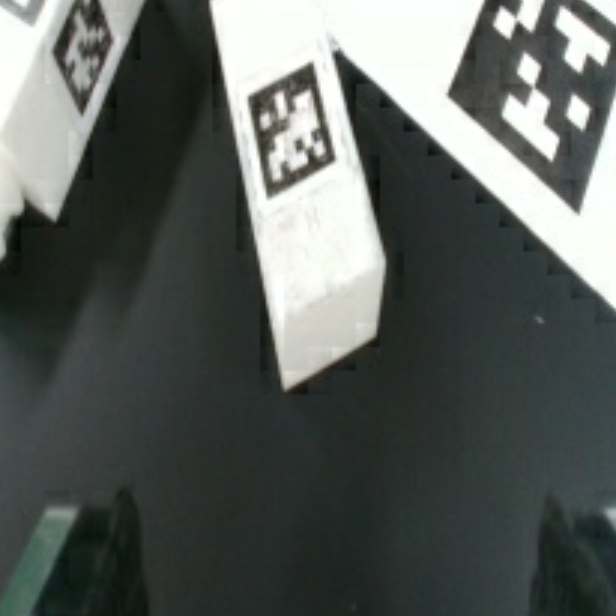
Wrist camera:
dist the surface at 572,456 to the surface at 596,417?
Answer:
1 centimeter
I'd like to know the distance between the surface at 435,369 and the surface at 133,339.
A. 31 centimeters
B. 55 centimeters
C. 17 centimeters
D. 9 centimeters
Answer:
D
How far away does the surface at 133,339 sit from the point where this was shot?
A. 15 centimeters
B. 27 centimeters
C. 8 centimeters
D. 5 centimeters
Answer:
A
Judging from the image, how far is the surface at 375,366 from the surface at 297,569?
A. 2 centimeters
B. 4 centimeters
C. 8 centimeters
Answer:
B
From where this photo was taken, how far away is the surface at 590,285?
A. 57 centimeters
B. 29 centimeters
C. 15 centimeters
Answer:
C
